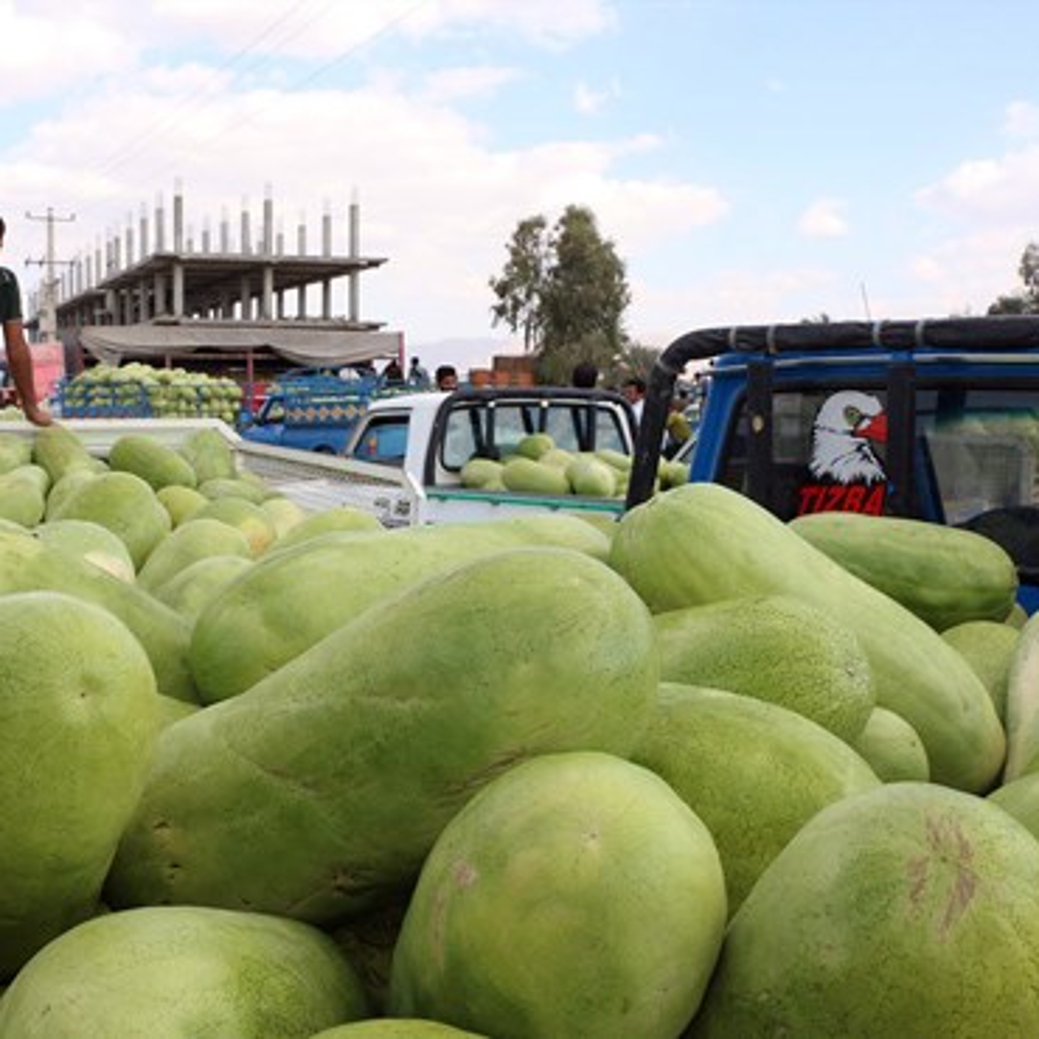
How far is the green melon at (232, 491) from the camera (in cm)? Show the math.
Edges: (197, 487), (275, 493)
True size ≈ 31.0 cm
Size in pixels = √((275 − 197)² + (493 − 487)²) = 78 px
Focal length ≈ 1380 px
Depth = focal length × true size ÷ size in pixels = 1380 × 31.0 ÷ 78 = 548.5 cm
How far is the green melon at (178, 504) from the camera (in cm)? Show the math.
Edges: (170, 485), (188, 521)
True size ≈ 14.1 cm
Size in pixels = √((188 − 170)² + (521 − 485)²) = 40 px
Depth = focal length × true size ÷ size in pixels = 1380 × 14.1 ÷ 40 = 486.4 cm
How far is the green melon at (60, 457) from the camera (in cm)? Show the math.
Edges: (41, 427), (79, 473)
True size ≈ 25.3 cm
Size in pixels = √((79 − 41)² + (473 − 427)²) = 60 px
Depth = focal length × true size ÷ size in pixels = 1380 × 25.3 ÷ 60 = 581.9 cm
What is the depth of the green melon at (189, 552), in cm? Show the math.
Edges: (136, 579), (245, 537)
True size ≈ 27.8 cm
Size in pixels = √((245 − 136)² + (579 − 537)²) = 117 px
Depth = focal length × true size ÷ size in pixels = 1380 × 27.8 ÷ 117 = 327.9 cm
